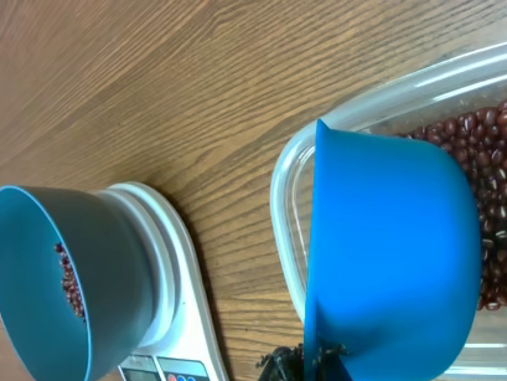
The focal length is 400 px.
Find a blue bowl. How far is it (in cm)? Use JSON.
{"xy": [68, 348], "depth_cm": 35.9}
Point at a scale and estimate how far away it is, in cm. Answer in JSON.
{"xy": [174, 374], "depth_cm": 36.5}
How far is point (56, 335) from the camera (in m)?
0.364
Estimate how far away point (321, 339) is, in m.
0.098
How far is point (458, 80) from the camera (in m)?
0.140
